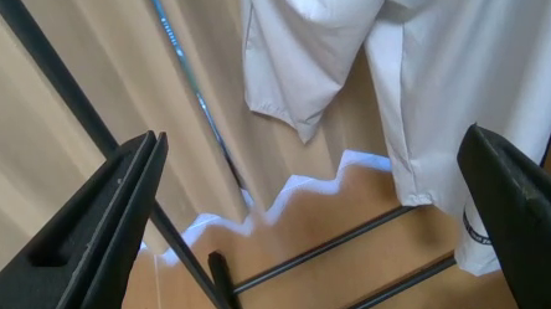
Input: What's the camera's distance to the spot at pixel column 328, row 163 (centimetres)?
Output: 98.9 centimetres
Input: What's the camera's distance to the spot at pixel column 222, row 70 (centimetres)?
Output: 76.8 centimetres
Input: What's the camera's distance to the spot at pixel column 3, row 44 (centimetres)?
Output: 67.6 centimetres
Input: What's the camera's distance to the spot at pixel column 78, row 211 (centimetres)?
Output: 12.1 centimetres
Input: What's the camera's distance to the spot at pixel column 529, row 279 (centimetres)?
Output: 12.3 centimetres
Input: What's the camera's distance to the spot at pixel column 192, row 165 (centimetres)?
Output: 90.9 centimetres
